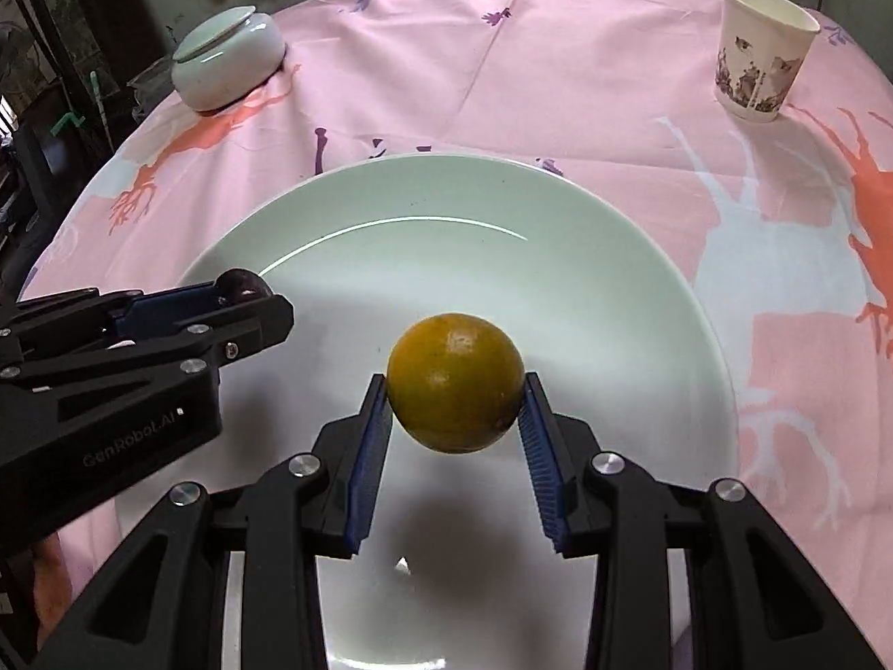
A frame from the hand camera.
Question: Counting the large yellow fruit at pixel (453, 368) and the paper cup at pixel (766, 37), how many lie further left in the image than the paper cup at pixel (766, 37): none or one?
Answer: one

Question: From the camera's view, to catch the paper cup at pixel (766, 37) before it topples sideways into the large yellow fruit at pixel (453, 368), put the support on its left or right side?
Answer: left

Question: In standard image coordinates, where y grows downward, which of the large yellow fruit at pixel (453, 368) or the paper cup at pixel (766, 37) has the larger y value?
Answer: the large yellow fruit

